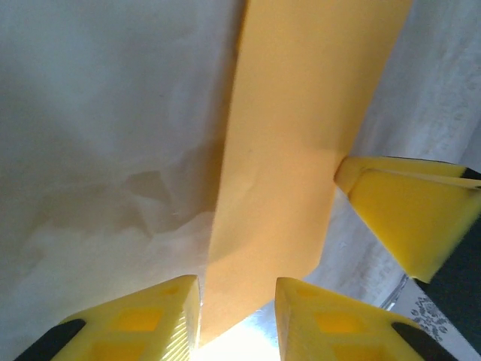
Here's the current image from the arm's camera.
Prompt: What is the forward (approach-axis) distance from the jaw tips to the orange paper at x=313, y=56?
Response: It's 4.2 cm.

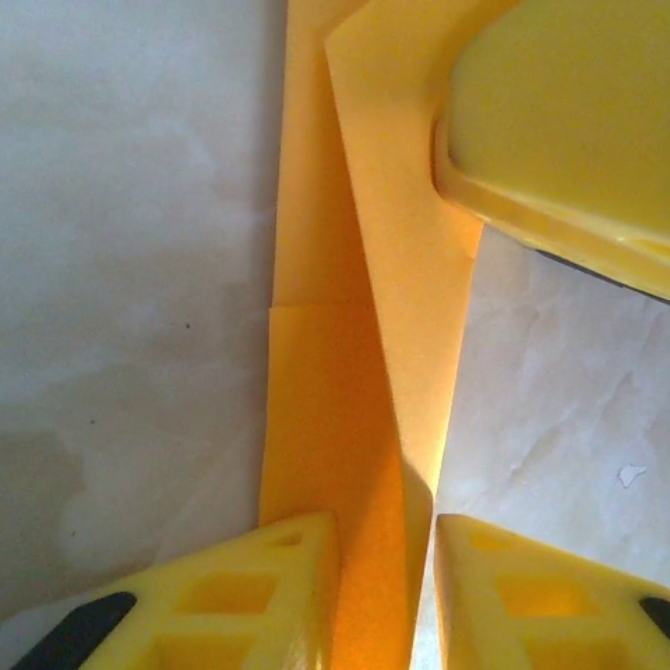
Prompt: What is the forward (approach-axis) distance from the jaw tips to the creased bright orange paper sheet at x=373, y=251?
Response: It's 2.2 cm.

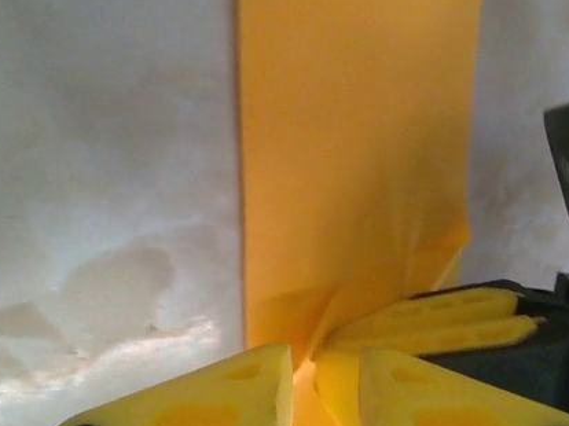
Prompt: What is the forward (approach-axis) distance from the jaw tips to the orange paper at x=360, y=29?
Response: It's 8.8 cm.

